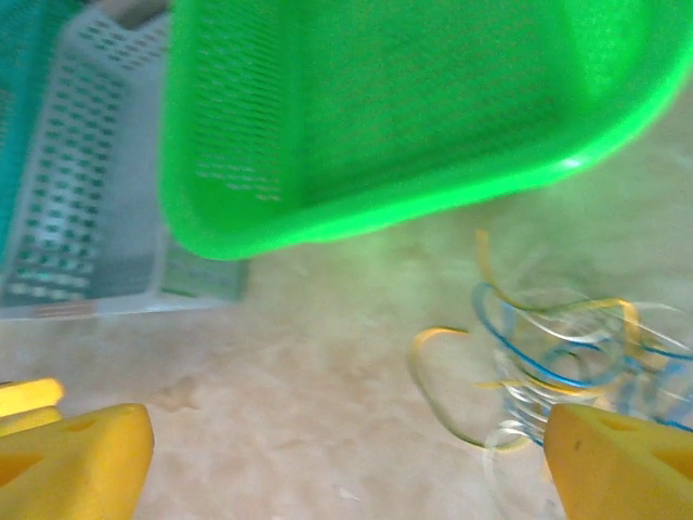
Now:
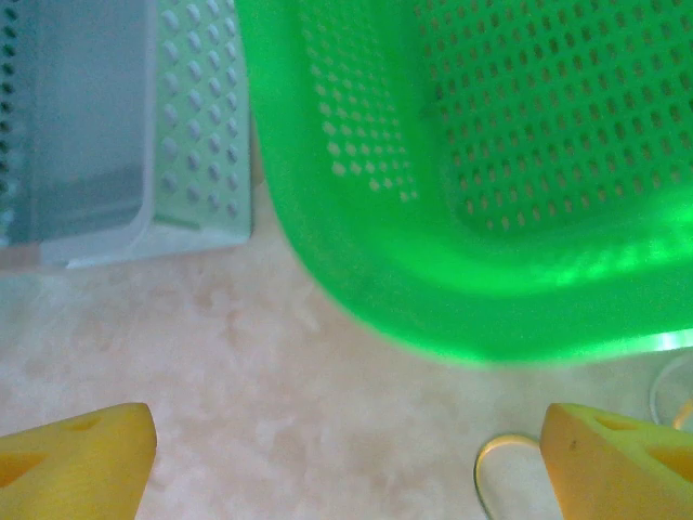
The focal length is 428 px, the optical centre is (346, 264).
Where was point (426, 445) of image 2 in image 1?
[378, 344]
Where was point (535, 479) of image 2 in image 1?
[453, 357]
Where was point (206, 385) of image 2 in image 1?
[228, 325]
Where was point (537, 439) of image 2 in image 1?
[453, 328]
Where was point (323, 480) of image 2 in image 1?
[307, 382]
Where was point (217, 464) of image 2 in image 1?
[234, 382]
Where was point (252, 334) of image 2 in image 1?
[262, 283]
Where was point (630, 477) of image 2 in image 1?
on the gripper
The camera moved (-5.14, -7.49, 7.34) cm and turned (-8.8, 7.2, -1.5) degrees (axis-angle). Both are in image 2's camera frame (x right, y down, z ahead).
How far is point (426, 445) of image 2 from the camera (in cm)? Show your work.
Same point in image 1: (378, 344)
Lens distortion: small
With the camera's turn undone = (378, 344) rotated by (8.8, -7.2, 1.5) degrees = (323, 277)
Shift in y = 277 - 445 = -168 px
Pixels from centre = 277 - 264 = 13 px
Depth = (focal length · move down - pixels from centre · move ahead) / shift = (428 · (-7.49) - 13 · 7.34) / (-168) = (-3205.72 - 95.42) / (-168) = -3301.14 / (-168) = 19.6 cm
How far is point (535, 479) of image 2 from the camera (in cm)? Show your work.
Same point in image 1: (453, 357)
Lens distortion: small
With the camera's turn undone = (453, 357) rotated by (8.8, -7.2, 1.5) degrees = (394, 290)
Shift in y = 290 - 479 = -189 px
Pixels from centre = 290 - 264 = 26 px
Depth = (focal length · move down - pixels from centre · move ahead) / shift = (428 · (-7.49) - 26 · 7.34) / (-189) = (-3205.72 - 190.84) / (-189) = -3396.56 / (-189) = 18.0 cm
